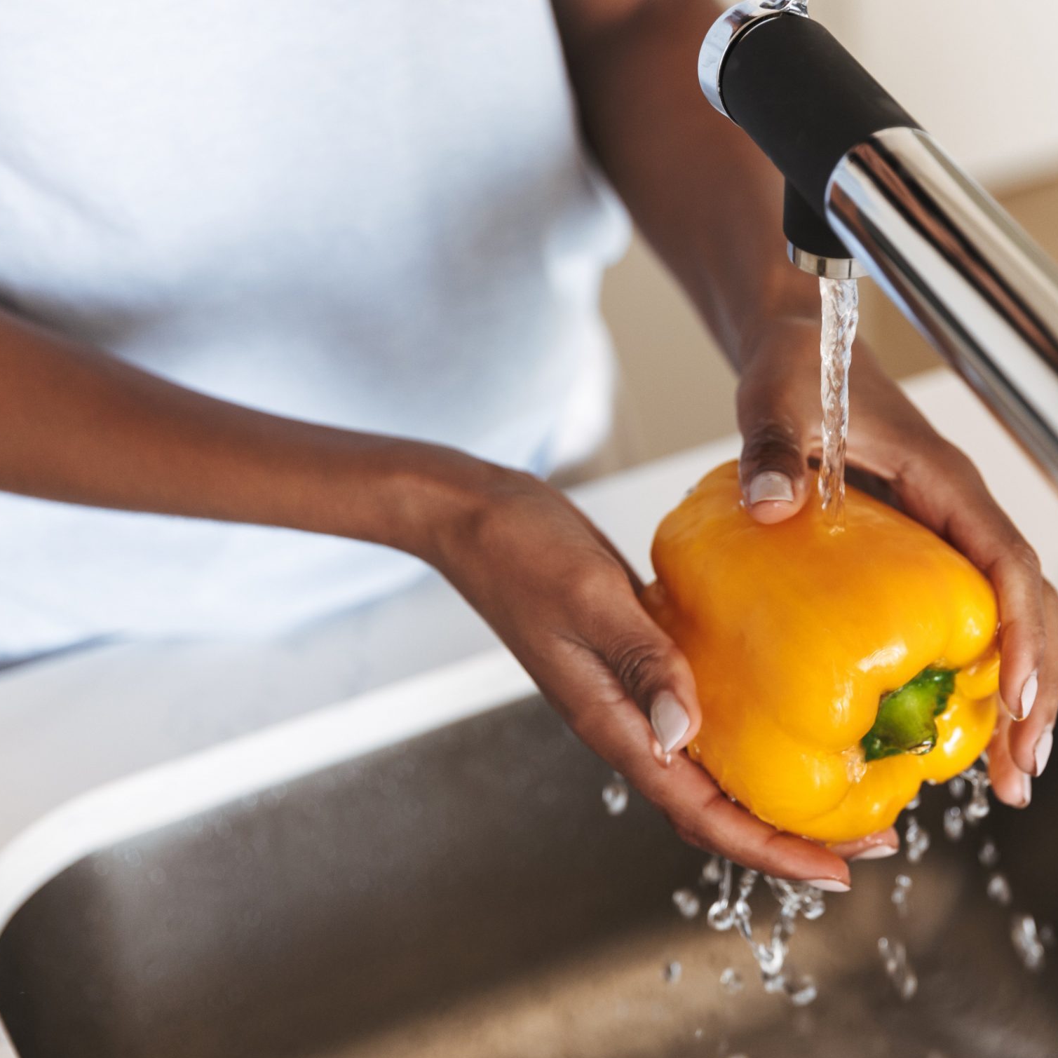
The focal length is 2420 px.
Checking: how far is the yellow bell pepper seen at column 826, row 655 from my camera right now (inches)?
25.2 inches
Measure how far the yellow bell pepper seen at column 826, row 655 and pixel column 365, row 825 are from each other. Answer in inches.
8.9 inches
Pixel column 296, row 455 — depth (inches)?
27.6 inches
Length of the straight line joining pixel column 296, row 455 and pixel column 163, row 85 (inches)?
6.7 inches
